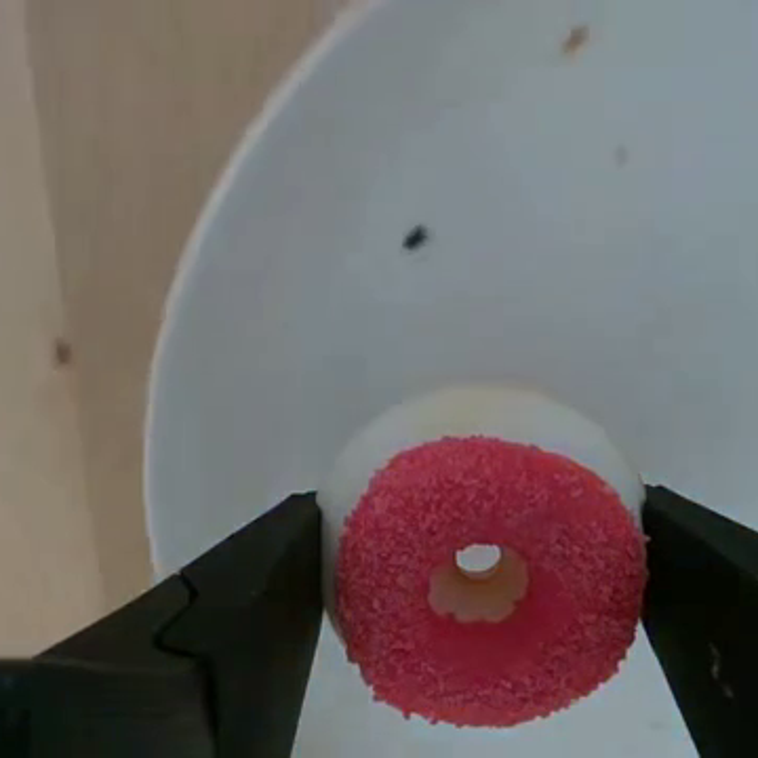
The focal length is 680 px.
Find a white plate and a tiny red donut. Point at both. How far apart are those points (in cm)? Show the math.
White plate: at (742, 201), depth: about 10.7 cm
Tiny red donut: at (466, 491), depth: about 8.3 cm
Difference across the image: about 6.2 cm
Depth difference = 10.7 - 8.3 = 2.4 cm
Straight-line distance = sqrt(difference across the image^2 + depth difference^2) = sqrt(6.2^2 + 2.4^2) = 6.6 cm
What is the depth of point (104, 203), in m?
0.11
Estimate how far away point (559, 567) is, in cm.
8.5
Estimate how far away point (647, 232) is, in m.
0.11
